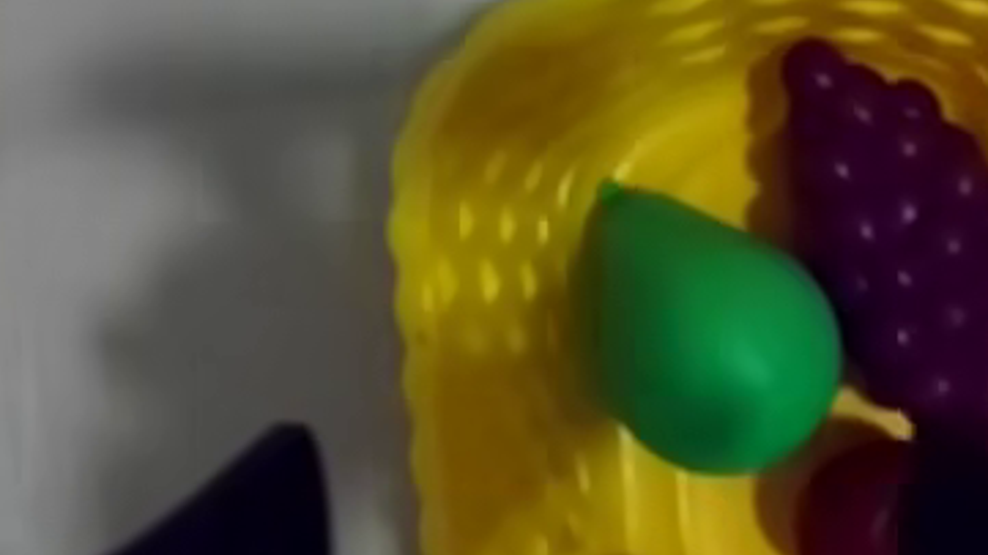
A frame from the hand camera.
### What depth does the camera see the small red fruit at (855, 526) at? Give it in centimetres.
Estimated at 29.1 centimetres.

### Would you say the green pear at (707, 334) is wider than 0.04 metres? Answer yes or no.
yes

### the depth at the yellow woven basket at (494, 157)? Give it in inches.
Its depth is about 10.5 inches.

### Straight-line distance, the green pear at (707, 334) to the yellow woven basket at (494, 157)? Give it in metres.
Estimated: 0.072 metres.

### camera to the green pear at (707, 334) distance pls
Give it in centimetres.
Around 27.2 centimetres.

